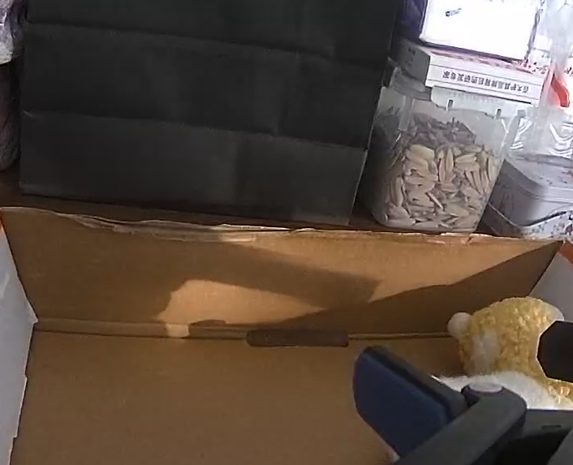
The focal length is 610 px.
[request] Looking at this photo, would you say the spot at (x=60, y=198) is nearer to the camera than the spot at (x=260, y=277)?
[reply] No.
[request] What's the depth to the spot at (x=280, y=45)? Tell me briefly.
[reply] 40.5 cm, roughly.
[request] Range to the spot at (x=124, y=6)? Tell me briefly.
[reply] Its depth is about 37.9 cm.
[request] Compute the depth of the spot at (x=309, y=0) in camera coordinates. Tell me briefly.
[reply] I'd say 39.2 cm.
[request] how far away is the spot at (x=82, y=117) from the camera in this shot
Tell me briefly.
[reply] 40.8 cm from the camera.
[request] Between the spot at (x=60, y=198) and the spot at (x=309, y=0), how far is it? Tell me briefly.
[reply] They're about 23.2 cm apart.
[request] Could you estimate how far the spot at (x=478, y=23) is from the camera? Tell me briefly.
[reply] It's roughly 39.7 cm from the lens.
